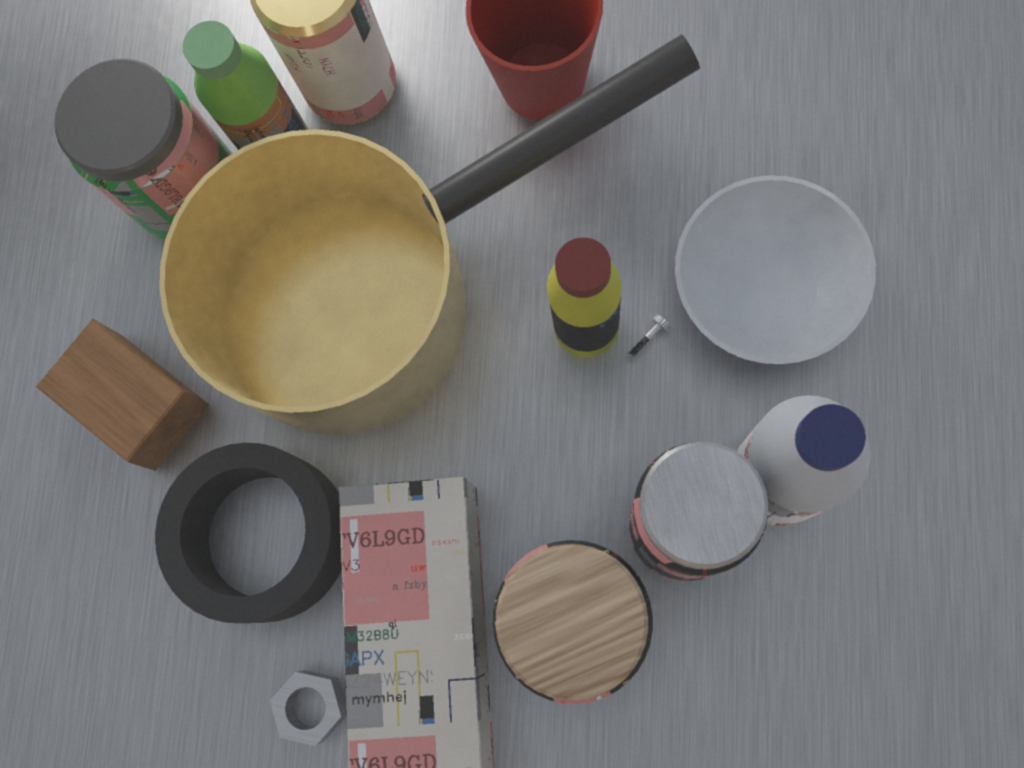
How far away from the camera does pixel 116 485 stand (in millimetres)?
691

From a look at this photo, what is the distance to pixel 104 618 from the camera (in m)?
0.674

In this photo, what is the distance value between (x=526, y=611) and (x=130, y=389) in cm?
29.2

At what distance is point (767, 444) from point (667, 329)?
0.519 feet

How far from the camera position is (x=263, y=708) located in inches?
25.74

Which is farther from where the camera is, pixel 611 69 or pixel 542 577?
pixel 611 69

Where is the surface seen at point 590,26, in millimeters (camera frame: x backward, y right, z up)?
(-667, 49, 224)

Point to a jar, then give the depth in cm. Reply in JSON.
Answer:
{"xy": [572, 622], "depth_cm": 53.7}

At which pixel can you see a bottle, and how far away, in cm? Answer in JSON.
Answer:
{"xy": [238, 86], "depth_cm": 62.4}

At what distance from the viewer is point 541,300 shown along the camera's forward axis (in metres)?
0.693

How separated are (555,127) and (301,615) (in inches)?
13.17

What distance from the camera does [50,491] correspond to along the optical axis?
2.278 ft

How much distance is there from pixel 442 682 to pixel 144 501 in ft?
0.790

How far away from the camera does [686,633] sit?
2.106ft

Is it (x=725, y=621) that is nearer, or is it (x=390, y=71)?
(x=725, y=621)

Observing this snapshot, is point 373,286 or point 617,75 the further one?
point 373,286

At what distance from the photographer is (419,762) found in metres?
0.577

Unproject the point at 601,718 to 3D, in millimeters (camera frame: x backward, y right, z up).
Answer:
(-636, 54, -200)

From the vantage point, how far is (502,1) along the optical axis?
0.677m
